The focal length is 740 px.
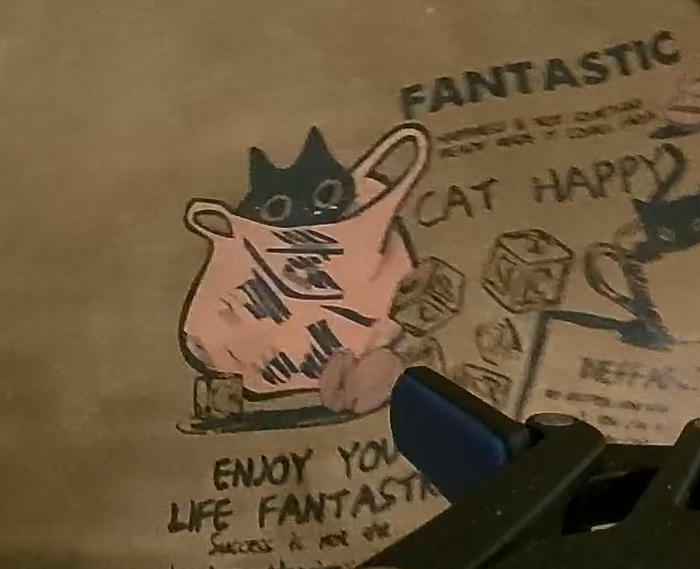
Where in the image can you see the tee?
(82, 81)

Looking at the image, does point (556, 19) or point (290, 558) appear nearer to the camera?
point (290, 558)

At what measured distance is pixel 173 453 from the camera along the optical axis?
242 millimetres

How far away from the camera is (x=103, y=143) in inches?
11.51

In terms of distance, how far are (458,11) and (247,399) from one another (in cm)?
18.1

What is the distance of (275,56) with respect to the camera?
298 millimetres

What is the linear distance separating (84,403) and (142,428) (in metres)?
0.025

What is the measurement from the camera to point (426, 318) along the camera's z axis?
0.812 ft

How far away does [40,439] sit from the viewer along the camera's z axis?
249mm

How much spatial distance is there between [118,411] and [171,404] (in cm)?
2.0

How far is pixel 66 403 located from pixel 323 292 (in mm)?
102

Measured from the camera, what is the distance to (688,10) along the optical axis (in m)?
0.274

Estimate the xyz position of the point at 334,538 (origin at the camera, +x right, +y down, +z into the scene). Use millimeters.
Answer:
(-2, 80, 223)

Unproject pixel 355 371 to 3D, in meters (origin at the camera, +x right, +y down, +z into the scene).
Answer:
(0.002, 0.029, 0.244)

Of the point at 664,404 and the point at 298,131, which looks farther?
the point at 298,131

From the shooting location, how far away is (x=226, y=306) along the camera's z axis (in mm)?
260

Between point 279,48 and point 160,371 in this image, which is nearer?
point 160,371

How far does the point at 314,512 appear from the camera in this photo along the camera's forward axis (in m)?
0.228
